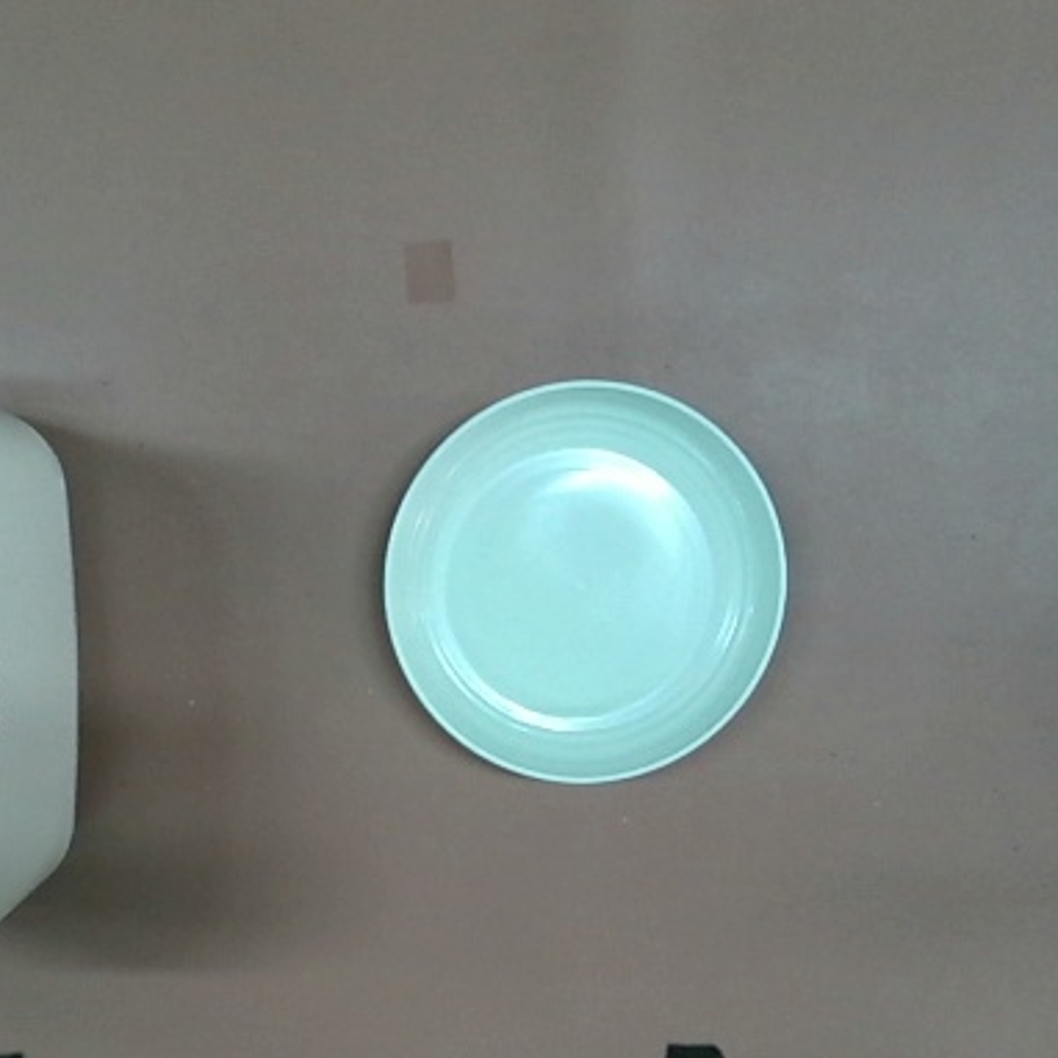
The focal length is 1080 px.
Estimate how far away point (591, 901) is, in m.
0.576
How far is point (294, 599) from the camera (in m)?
0.556
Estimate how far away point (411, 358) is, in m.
0.540
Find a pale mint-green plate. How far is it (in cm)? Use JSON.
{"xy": [588, 566], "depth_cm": 54.4}
